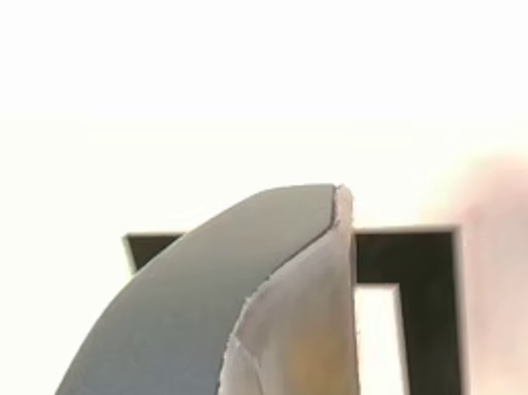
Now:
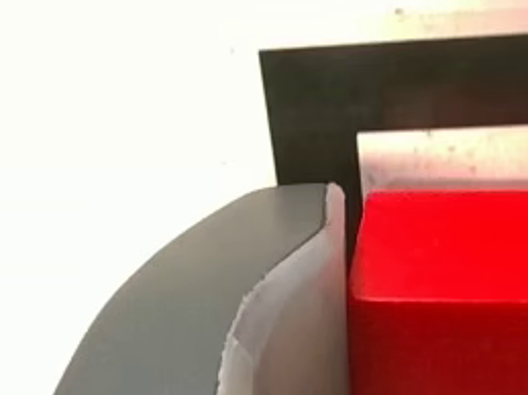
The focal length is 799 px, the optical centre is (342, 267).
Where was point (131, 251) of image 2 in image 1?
[54, 354]
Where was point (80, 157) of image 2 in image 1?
[16, 292]
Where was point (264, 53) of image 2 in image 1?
[125, 234]
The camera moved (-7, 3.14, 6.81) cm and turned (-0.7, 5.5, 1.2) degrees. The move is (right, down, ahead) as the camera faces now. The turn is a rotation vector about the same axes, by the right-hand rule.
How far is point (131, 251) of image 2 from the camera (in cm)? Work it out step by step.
In image 1: (54, 354)
Lens distortion: small
With the camera's turn undone = (54, 354) rotated by (0.7, -5.5, -1.2) degrees = (-34, 355)
Disparity in x = -34 − 131 = -165 px
Pixels from centre = -34 − 342 = -376 px
Depth = (focal length × move right − pixels from centre × move ahead) / disparity = (799 × (-7) − (-376) × 6.81) / (-165) = (-5593 − (-2560.56)) / (-165) = -3032.44 / (-165) = 18.4 cm
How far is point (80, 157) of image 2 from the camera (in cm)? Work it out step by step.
In image 1: (16, 292)
Lens distortion: small
With the camera's turn undone = (16, 292) rotated by (0.7, -5.5, -1.2) degrees = (-77, 291)
Disparity in x = -77 − 80 = -157 px
Pixels from centre = -77 − 342 = -419 px
Depth = (focal length × move right − pixels from centre × move ahead) / disparity = (799 × (-7) − (-419) × 6.81) / (-157) = (-5593 − (-2853.39)) / (-157) = -2739.61 / (-157) = 17.4 cm
